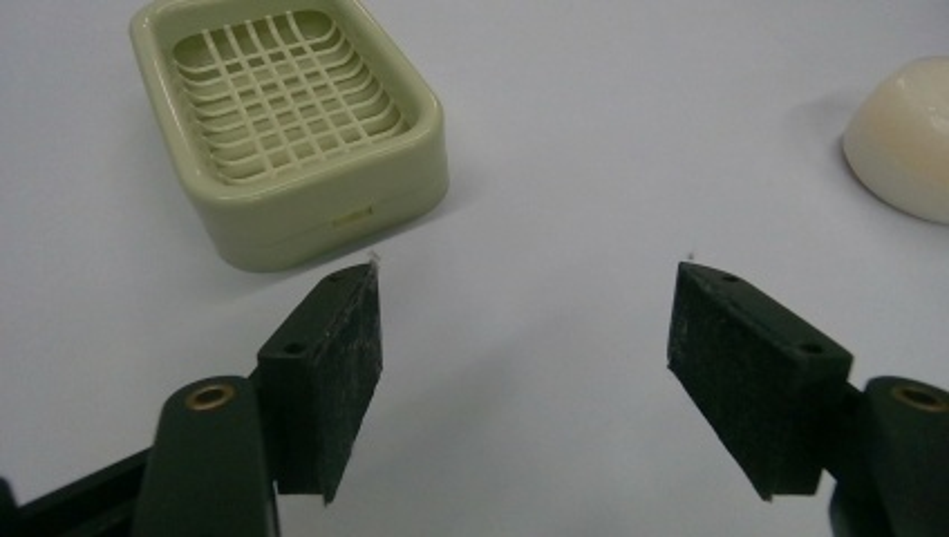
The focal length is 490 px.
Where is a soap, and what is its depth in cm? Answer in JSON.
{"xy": [907, 139], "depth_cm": 17.6}
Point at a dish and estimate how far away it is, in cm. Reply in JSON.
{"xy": [292, 124], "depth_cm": 17.8}
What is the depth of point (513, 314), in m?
0.157
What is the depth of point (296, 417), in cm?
6.9
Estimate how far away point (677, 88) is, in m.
0.230
